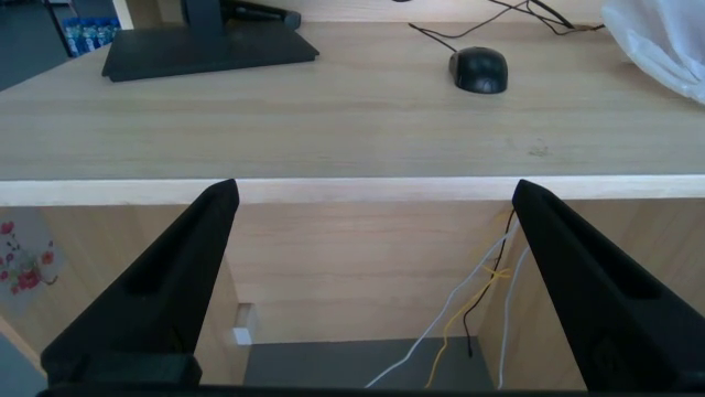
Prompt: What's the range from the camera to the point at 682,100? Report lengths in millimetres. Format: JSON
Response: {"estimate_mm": 328}

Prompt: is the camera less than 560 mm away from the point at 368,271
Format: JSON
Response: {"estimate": false}

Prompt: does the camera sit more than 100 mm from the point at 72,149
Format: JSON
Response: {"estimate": true}

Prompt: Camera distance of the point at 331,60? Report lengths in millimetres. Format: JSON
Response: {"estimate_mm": 422}

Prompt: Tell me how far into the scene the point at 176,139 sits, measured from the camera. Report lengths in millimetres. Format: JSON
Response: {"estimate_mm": 248}

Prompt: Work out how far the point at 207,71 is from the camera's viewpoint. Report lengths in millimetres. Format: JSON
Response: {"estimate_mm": 387}

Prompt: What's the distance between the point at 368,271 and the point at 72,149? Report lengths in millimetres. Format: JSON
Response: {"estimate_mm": 782}

